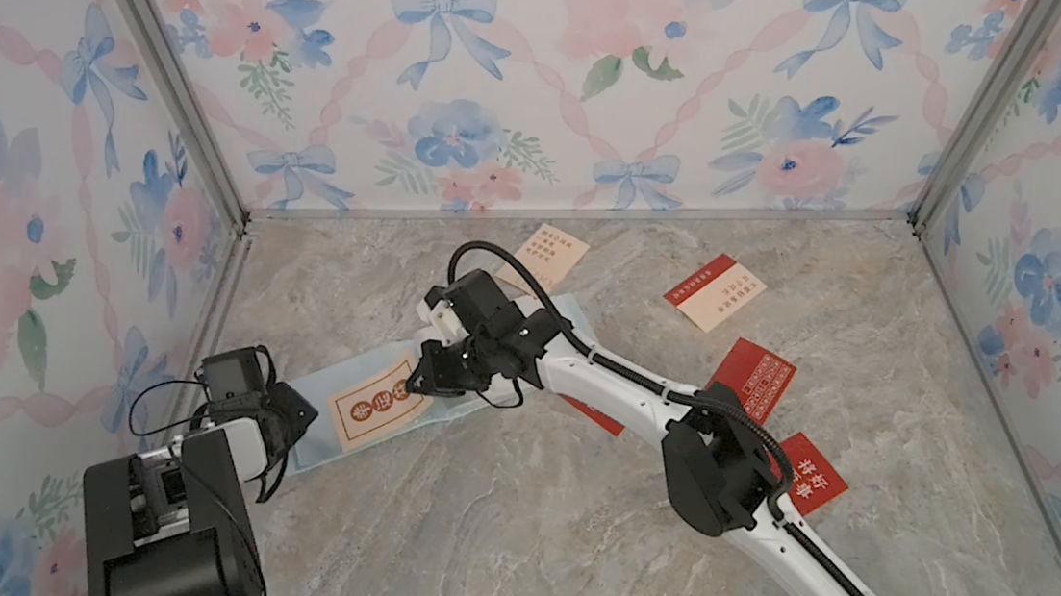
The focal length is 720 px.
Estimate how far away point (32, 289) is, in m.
0.756
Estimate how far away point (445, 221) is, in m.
1.227
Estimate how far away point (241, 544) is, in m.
0.474
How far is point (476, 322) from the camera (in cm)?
83.7
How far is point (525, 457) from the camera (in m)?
0.957
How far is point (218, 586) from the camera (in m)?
0.467
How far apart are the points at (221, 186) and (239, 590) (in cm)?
86.7
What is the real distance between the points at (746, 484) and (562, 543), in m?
0.286
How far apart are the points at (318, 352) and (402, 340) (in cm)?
12.2
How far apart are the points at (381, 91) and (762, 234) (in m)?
0.662
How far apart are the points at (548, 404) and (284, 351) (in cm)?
40.0
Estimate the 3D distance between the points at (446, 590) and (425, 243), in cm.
56.3
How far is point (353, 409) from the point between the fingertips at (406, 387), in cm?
8.0
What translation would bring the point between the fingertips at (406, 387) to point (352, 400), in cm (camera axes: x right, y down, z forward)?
-7.7, 1.9, 1.3
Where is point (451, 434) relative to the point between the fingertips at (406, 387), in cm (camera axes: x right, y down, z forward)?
6.3, 6.1, -1.1
